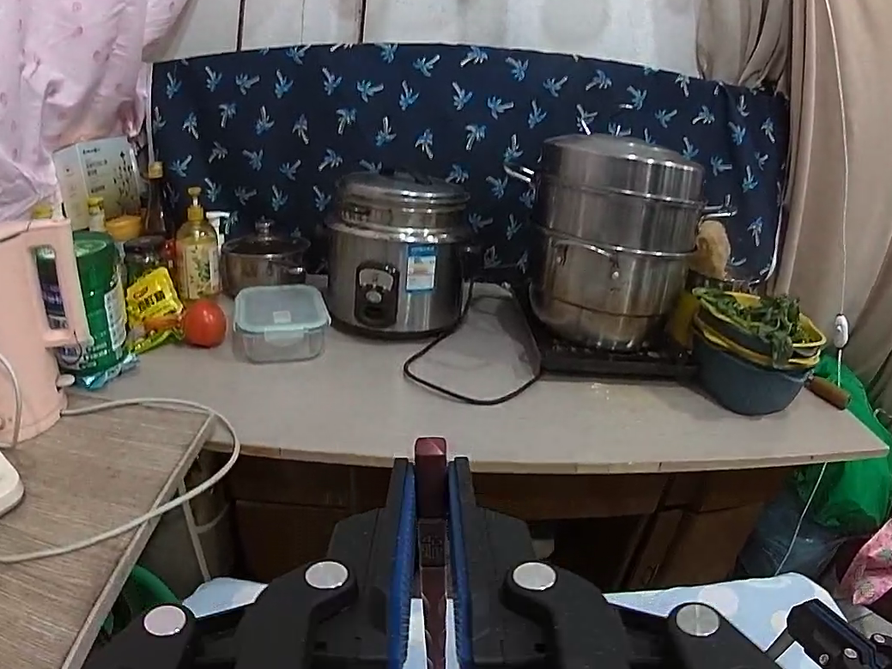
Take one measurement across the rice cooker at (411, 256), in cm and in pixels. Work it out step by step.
Physical size ≈ 23.8 cm
Endpoints: (328, 253), (468, 259)
Size in pixels = √((468 − 328)² + (259 − 253)²) = 140 px
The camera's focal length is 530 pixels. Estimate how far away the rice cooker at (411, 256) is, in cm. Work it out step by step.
Depth = focal length × physical size ÷ size in pixels = 530 × 23.8 ÷ 140 = 90.1 cm
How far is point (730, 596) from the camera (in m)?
0.438
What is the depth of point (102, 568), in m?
0.356
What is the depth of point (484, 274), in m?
1.194
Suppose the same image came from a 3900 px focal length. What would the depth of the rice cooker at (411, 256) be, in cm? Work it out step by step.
Depth = focal length × physical size ÷ size in pixels = 3900 × 23.8 ÷ 140 = 663.0 cm
